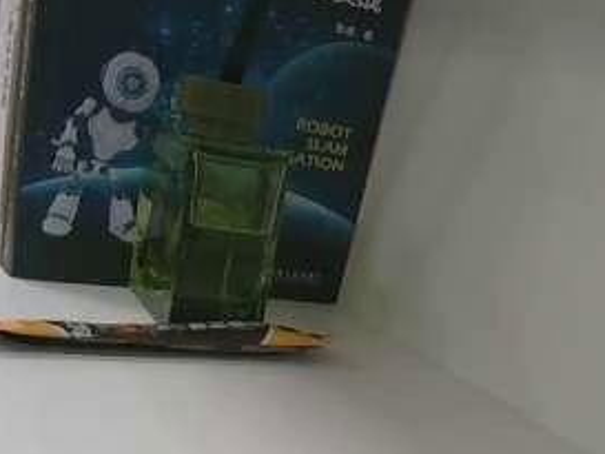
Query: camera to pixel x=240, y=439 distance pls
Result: Roughly 29.9 cm.
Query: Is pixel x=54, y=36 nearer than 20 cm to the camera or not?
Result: No.
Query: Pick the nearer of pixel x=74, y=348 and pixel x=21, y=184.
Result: Pixel x=74, y=348.
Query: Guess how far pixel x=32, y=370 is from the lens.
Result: Roughly 33.2 cm.
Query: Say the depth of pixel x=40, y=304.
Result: Roughly 41.8 cm.
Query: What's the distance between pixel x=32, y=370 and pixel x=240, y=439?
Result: Roughly 8.8 cm.
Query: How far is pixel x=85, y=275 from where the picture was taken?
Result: Roughly 46.9 cm.
